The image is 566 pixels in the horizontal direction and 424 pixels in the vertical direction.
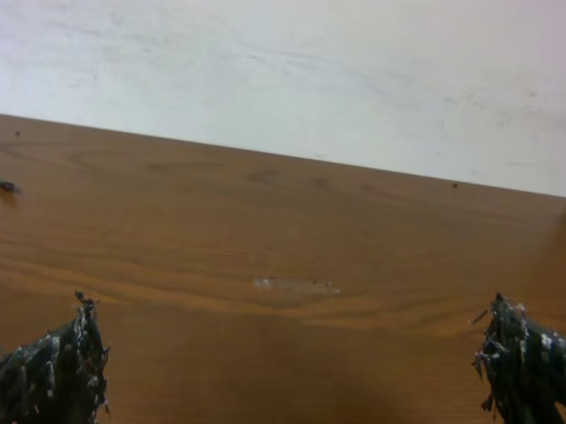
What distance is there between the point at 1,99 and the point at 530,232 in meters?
0.78

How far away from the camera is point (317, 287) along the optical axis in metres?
0.36

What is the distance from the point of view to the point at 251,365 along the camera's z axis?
28.0cm

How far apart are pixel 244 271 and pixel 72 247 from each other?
16.2 cm

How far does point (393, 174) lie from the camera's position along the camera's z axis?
0.61 metres

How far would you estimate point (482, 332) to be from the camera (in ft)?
1.12

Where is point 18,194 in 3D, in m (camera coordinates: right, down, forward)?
(-0.288, -0.019, 0.416)

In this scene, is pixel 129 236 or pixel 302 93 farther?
pixel 302 93

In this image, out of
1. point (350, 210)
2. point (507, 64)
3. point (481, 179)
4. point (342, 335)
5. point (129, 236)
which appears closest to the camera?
point (342, 335)

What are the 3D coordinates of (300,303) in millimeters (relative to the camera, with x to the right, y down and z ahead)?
(15, 81, 341)

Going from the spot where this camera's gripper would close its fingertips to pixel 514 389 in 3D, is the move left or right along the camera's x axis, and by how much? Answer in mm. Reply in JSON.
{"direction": "right", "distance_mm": 47}

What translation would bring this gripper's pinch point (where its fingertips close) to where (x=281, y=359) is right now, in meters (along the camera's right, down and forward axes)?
(-0.002, 0.077, 0.192)

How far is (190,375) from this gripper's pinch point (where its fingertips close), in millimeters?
199

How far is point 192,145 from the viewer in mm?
592

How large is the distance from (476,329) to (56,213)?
1.406 ft

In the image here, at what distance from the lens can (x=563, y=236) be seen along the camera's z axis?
1.718 ft

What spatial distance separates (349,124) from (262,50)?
0.553ft

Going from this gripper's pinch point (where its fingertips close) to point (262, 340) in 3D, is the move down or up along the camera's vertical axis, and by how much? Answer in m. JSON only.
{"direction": "down", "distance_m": 0.067}

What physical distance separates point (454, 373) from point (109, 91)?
55.7 cm

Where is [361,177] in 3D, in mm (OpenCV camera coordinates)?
(121, -54, 589)

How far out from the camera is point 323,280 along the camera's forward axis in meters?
0.37

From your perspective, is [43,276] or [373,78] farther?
[373,78]

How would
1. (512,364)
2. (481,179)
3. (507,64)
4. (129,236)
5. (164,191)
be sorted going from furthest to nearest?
(481,179) > (507,64) > (164,191) > (129,236) > (512,364)

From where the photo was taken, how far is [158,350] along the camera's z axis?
0.28m

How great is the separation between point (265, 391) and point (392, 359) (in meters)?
0.11

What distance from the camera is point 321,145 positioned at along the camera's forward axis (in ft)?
1.98
